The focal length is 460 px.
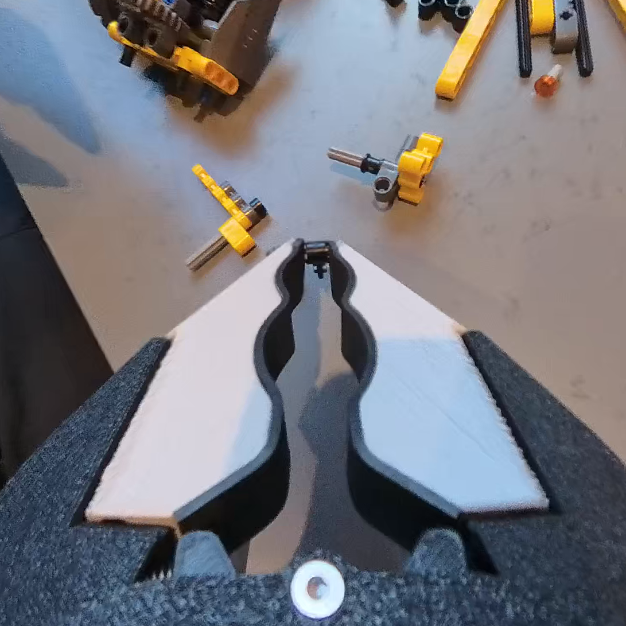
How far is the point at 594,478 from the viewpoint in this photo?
69 millimetres

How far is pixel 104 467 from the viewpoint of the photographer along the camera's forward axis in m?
0.071

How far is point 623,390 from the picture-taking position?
5.74 inches

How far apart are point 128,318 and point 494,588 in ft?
0.562

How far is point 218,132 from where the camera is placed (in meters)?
0.208

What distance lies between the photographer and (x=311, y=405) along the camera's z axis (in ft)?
0.545

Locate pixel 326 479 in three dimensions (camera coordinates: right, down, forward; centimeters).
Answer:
(0.5, 5.5, 15.9)

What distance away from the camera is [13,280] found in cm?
32.3

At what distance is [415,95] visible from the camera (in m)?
0.191

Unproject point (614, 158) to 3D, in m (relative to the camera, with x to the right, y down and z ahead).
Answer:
(0.112, -0.058, 0.166)

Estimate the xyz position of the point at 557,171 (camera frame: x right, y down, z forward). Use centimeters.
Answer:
(9.2, -5.4, 16.9)

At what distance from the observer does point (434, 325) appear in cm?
9.9

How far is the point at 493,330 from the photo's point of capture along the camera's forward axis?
0.159 metres
